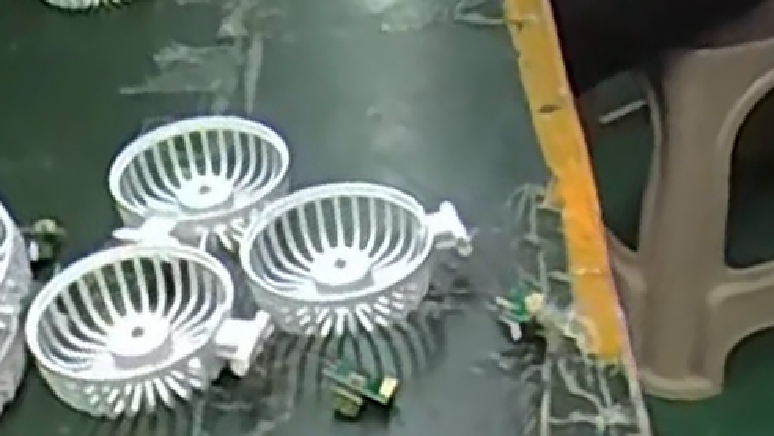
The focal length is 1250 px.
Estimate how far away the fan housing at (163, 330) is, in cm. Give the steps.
Edge pixels: (25, 330), (272, 330)
True size ≈ 11.3 cm
Apparent size = 272 − 25 = 247 px
Distance from the camera = focal length × true size / apparent size = 1250 × 11.3 / 247 = 57.2 cm
